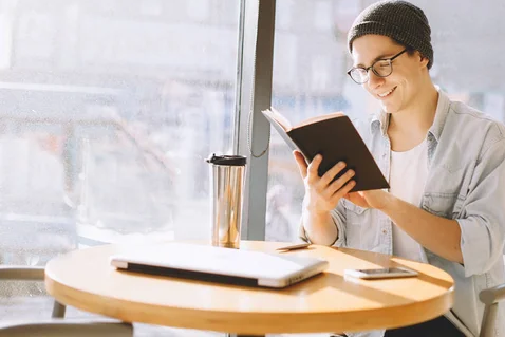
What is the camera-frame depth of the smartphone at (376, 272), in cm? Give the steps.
Edges: (344, 275), (417, 271)
Physical size parallel to the image plane ~ 14.8 cm
Size in pixels = sqrt((417 - 344)**2 + (275 - 271)**2) = 73 px
Focal length ~ 1330 px
Distance = focal length * physical size / size in pixels = 1330 * 14.8 / 73 = 269.6 cm
